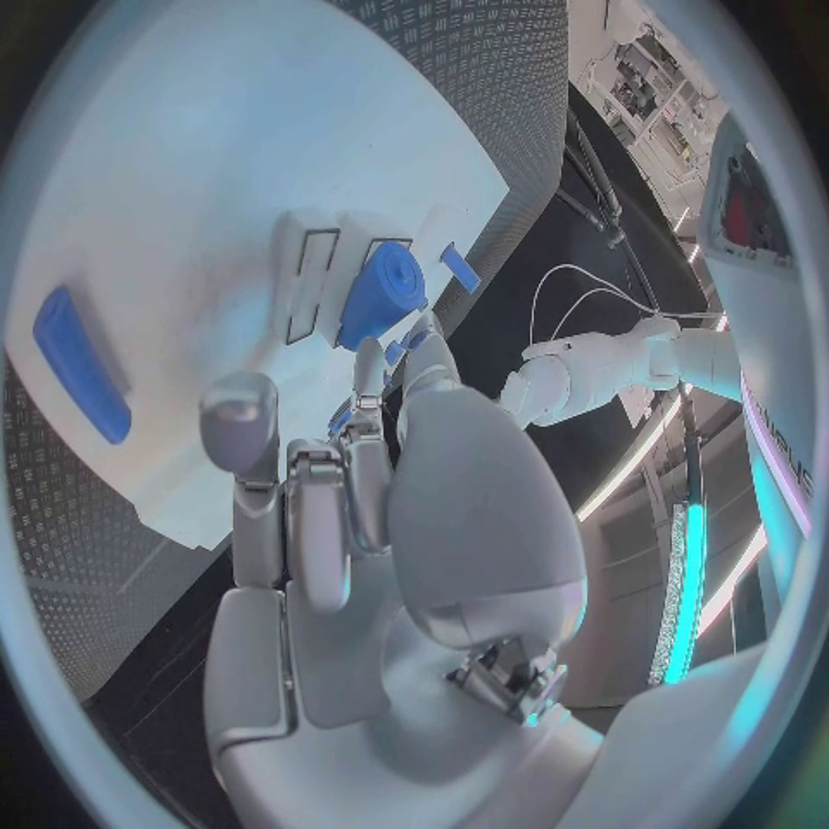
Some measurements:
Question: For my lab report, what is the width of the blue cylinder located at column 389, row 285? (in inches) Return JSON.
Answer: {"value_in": 1.2}

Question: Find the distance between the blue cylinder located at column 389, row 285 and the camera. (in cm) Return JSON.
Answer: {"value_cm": 11.1}

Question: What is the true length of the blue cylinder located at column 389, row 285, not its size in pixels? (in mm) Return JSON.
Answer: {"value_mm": 59}

